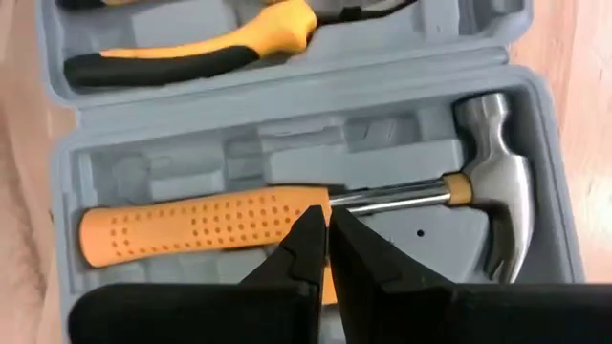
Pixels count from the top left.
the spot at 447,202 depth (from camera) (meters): 0.124
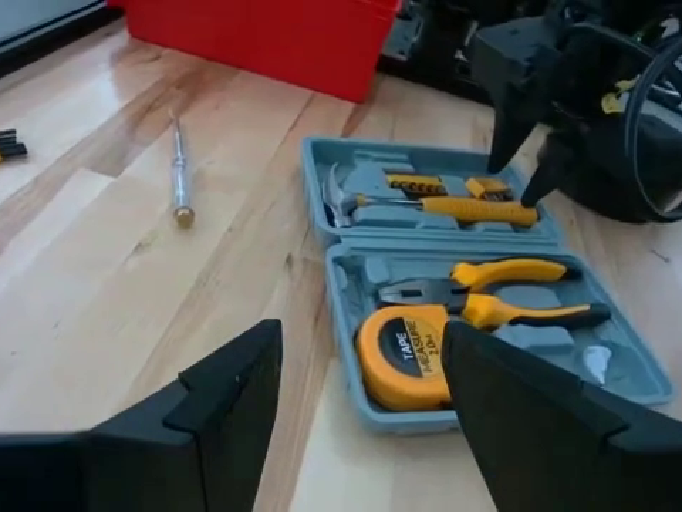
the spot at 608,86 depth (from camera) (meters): 0.308
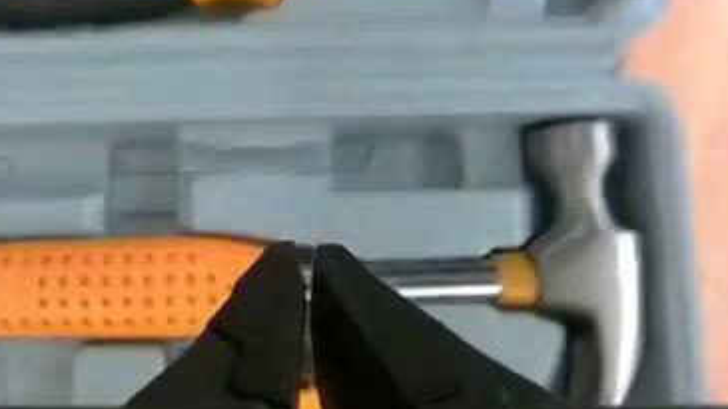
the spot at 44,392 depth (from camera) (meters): 0.125
